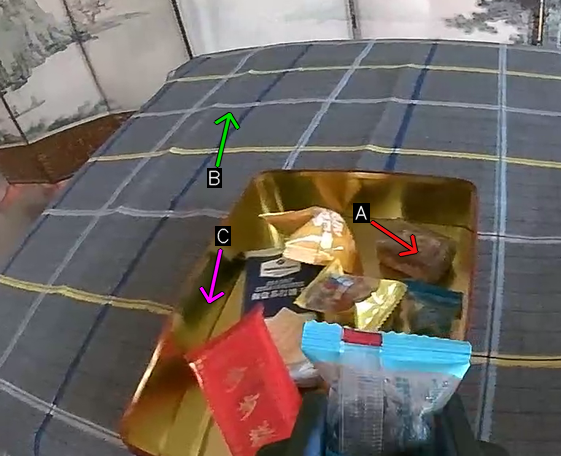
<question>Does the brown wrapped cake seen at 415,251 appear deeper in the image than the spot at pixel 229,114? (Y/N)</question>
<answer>N</answer>
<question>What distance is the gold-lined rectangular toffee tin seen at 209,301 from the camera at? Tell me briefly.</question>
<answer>0.319 metres.</answer>
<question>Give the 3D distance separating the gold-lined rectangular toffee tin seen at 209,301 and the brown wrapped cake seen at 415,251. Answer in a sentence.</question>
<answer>My estimate is 0.149 metres.</answer>
